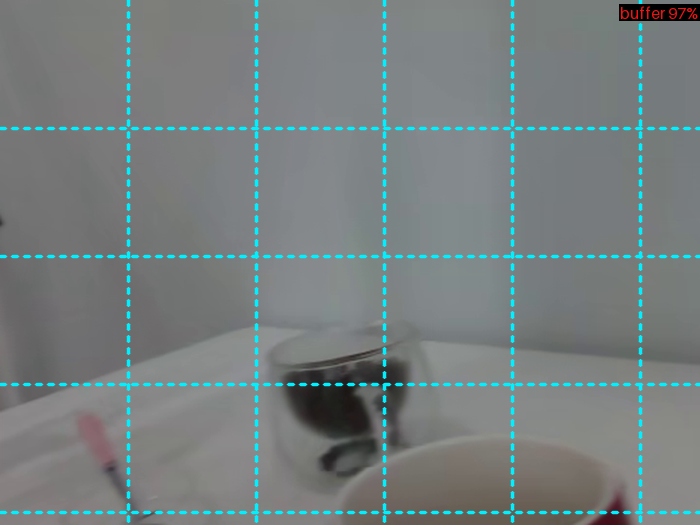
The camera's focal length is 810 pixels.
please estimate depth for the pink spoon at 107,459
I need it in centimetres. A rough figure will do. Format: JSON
{"answer_cm": 50}

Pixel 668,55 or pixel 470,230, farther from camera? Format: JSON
{"answer": "pixel 470,230"}

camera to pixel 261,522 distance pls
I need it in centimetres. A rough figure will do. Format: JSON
{"answer_cm": 41}

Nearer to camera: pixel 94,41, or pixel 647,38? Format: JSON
{"answer": "pixel 647,38"}

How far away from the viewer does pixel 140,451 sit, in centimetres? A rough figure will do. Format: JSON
{"answer_cm": 55}

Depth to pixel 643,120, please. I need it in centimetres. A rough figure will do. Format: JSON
{"answer_cm": 53}

